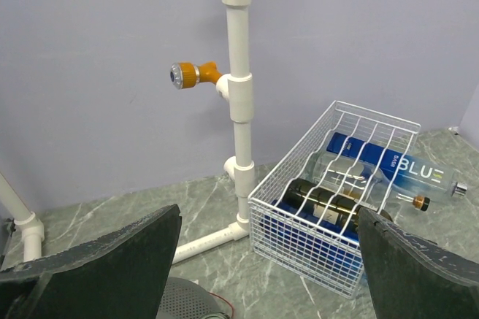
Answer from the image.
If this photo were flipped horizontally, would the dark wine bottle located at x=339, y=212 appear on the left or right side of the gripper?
Left
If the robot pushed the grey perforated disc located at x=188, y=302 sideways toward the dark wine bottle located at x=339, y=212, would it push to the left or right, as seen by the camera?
Right
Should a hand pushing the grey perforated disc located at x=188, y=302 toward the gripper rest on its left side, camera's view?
Yes
